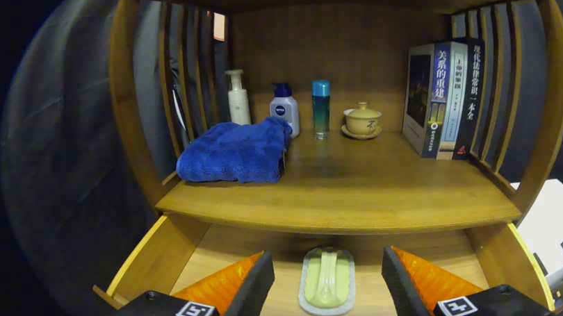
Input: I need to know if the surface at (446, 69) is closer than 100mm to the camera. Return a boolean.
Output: false
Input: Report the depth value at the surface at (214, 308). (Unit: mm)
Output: Approximately 69mm.
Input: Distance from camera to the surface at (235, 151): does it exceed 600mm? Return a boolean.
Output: false
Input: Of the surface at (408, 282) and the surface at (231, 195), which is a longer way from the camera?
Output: I'd go with the surface at (231, 195).
